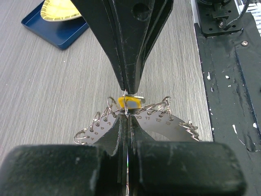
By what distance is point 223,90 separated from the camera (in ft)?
0.84

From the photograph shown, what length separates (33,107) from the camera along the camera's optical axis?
0.33 m

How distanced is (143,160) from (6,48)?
1.810 feet

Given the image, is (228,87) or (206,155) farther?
(228,87)

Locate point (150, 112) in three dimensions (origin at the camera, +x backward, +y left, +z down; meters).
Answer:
(-0.157, -0.019, 0.013)

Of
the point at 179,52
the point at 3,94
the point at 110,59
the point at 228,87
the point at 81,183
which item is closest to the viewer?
the point at 81,183

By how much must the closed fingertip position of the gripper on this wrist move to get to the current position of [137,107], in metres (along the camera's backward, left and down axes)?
(-0.005, -0.010, -0.010)

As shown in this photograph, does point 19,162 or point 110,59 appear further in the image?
point 110,59

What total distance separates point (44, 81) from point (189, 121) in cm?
30.9

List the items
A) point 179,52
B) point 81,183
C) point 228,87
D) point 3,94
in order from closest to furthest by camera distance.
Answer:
point 81,183 < point 228,87 < point 179,52 < point 3,94

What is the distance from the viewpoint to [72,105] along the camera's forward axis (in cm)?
31.0

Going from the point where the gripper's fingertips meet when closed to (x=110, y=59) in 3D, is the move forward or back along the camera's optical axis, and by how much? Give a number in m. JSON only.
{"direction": "back", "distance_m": 0.040}

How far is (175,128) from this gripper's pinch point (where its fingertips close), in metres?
0.05

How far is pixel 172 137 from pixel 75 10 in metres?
0.43

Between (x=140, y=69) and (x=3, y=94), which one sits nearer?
(x=140, y=69)

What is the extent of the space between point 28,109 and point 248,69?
417 mm

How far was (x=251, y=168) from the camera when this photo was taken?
0.21 meters

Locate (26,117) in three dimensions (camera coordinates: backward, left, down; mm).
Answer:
(-322, 212, 38)

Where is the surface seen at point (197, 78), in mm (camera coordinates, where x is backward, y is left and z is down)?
(-276, -116, -36)

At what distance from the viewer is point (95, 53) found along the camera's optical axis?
0.35 metres

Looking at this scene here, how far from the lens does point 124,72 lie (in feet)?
0.39

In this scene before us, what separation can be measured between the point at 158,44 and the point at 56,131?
260 millimetres

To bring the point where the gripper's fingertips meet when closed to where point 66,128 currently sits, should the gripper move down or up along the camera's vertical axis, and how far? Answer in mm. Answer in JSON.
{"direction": "down", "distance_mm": 35}

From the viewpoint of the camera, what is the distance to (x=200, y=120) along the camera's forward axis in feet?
0.81

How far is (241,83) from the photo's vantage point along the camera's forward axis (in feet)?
0.84

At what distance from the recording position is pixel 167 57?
1.010 ft
